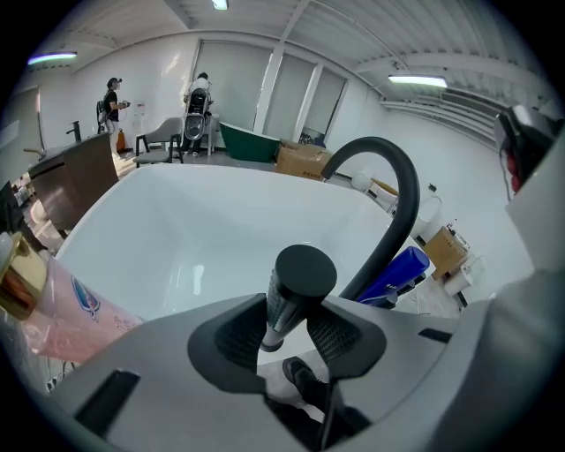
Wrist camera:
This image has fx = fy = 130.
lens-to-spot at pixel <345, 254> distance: 102 centimetres
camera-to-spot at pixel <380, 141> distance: 15 centimetres
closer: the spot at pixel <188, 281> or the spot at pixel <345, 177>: the spot at pixel <188, 281>
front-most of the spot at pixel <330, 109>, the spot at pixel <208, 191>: the spot at pixel <208, 191>
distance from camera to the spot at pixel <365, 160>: 353 centimetres
